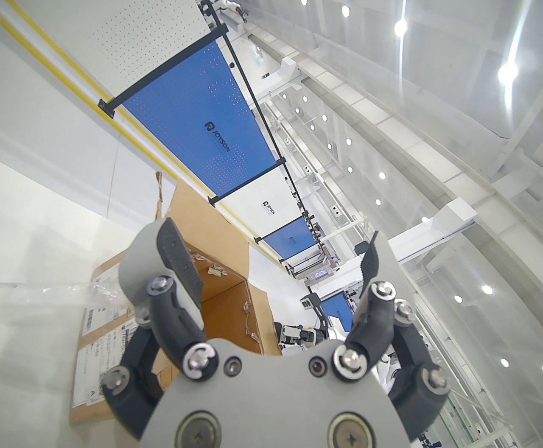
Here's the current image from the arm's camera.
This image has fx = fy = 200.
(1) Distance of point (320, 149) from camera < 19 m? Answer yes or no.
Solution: yes
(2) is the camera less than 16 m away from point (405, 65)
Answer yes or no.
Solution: yes
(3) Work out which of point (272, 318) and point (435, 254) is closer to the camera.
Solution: The closer one is point (272, 318).
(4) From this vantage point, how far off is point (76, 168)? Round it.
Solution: Approximately 1.1 m.
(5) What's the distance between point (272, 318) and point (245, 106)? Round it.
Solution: I'd say 2.0 m.
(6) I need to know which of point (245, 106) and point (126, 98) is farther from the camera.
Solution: Probably point (245, 106).
